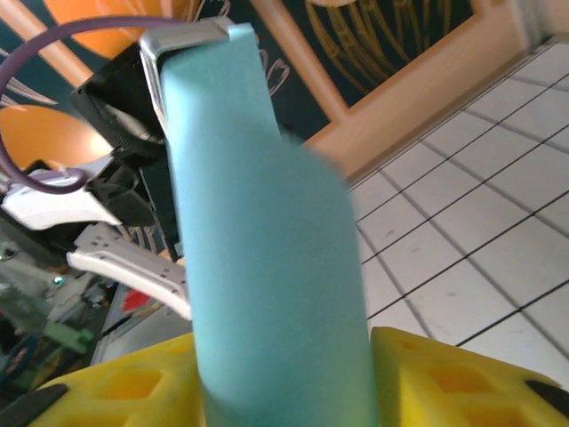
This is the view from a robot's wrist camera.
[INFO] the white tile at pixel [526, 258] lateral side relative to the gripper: Right.
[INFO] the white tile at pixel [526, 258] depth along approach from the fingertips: 29.1 cm.
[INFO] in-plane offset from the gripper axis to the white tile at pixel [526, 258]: 29.4 cm to the right, 16.2 cm down.
